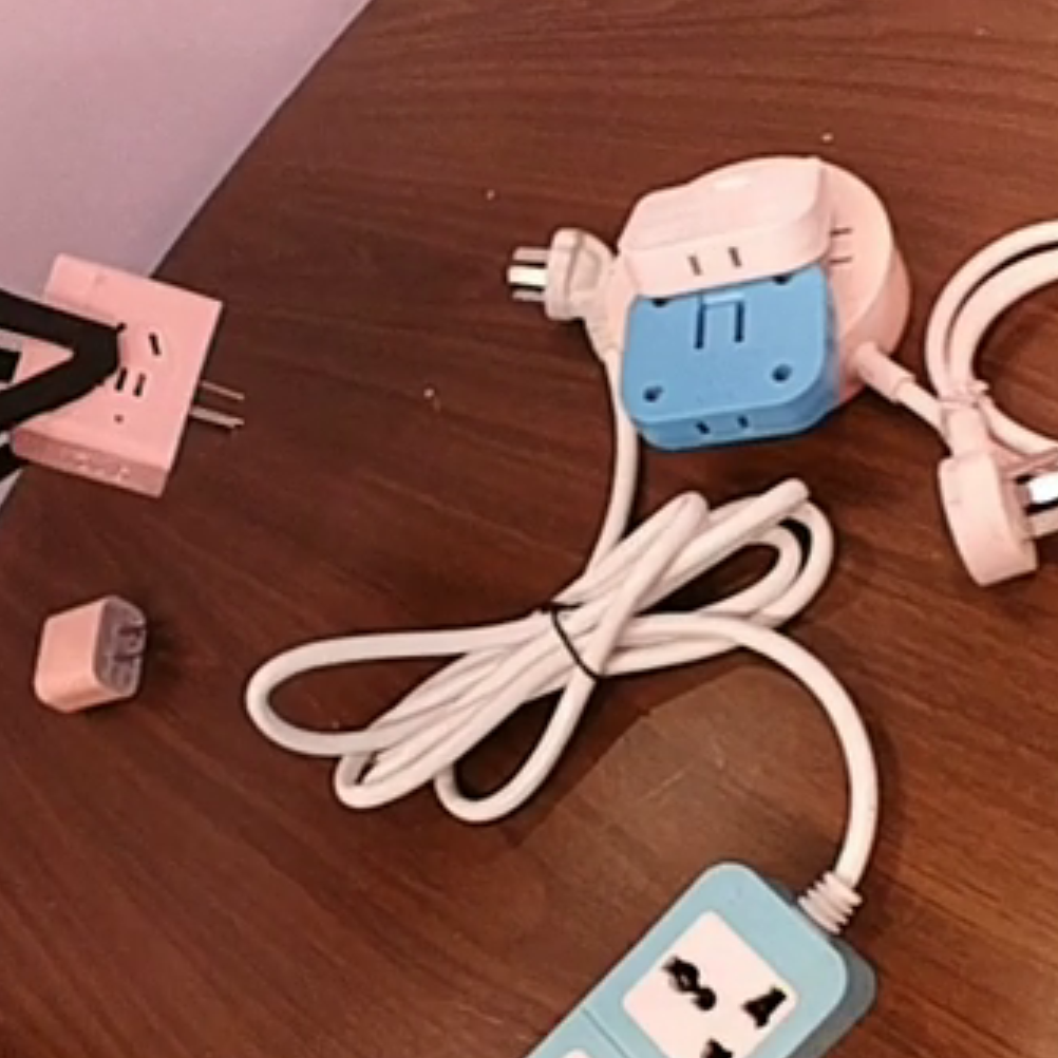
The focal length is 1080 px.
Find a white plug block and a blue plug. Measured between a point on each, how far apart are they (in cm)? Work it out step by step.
White plug block: at (118, 432), depth ≈ 31.2 cm
Blue plug: at (733, 365), depth ≈ 30.6 cm
Gap across the image ≈ 19.0 cm
Depth gap = 31.2 - 30.6 = 0.6 cm
Distance = sqrt(gap across the image^2 + depth gap^2) = sqrt(19.0^2 + 0.6^2) = 19.0 cm
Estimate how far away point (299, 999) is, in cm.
33.8
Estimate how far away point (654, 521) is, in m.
0.324
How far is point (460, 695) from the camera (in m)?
0.335
